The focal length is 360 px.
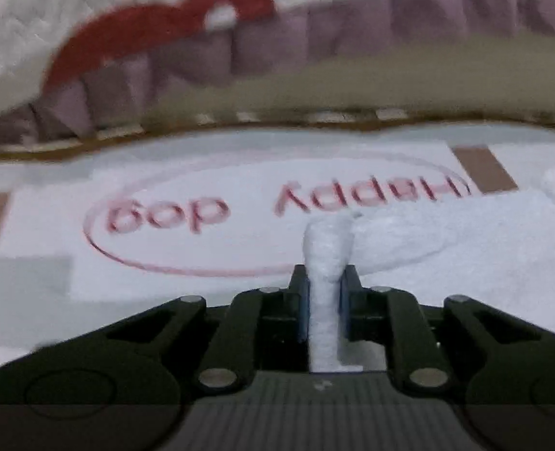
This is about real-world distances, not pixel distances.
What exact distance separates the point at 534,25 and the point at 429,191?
0.660 ft

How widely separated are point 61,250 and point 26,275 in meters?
0.032

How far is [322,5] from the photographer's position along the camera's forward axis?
223mm

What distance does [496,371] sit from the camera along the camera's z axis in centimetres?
5.7

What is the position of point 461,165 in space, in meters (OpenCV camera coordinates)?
(0.158, -0.050, 0.278)

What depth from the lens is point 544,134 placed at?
32.5 cm

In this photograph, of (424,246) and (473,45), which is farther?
(473,45)

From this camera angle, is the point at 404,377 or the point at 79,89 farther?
the point at 79,89

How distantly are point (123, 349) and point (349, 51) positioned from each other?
263 millimetres

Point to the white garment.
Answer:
[486,258]

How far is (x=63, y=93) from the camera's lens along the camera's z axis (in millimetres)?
239

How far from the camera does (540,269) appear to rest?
0.596ft

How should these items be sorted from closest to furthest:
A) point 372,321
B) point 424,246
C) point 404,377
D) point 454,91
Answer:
point 404,377 < point 372,321 < point 424,246 < point 454,91

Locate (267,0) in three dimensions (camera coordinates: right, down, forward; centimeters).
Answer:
(-1.1, -15.6, 21.7)

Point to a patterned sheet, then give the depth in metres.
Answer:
[18, 277], 0.188 metres

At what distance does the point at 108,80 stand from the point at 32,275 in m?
0.155

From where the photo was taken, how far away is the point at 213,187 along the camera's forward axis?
24.7 centimetres

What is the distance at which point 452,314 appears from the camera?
0.082m

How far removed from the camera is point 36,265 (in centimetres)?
19.6
